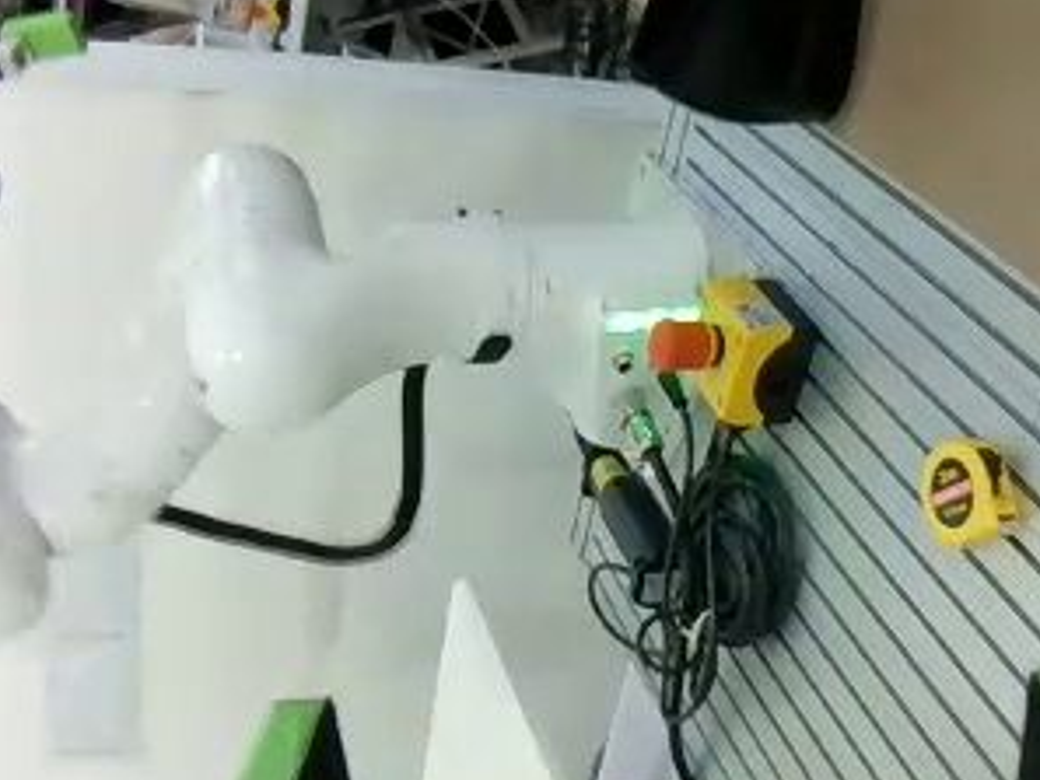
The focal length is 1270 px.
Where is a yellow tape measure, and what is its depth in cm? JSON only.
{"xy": [968, 498], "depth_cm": 68.5}
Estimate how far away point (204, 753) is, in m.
2.312
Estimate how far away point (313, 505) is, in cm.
217.3
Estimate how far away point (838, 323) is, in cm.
84.1
